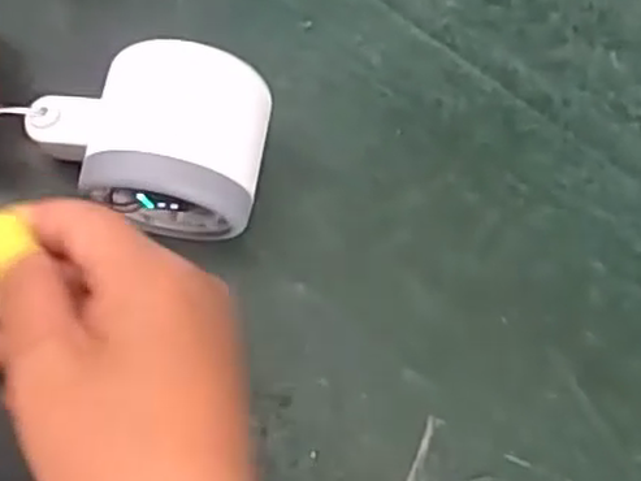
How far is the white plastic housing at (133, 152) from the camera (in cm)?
31.3
